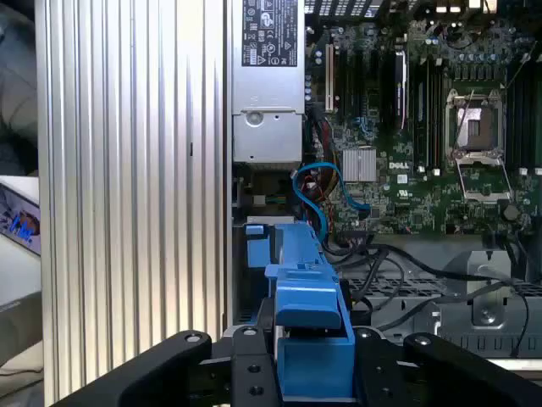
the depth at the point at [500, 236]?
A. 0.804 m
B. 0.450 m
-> B.
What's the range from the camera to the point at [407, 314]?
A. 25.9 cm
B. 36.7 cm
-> B.
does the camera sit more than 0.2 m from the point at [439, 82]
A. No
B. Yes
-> B.
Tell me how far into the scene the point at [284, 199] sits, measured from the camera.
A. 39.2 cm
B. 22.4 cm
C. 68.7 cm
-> A.
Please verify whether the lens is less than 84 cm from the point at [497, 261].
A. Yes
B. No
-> A.
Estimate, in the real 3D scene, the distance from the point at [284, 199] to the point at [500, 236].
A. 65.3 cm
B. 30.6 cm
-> B.
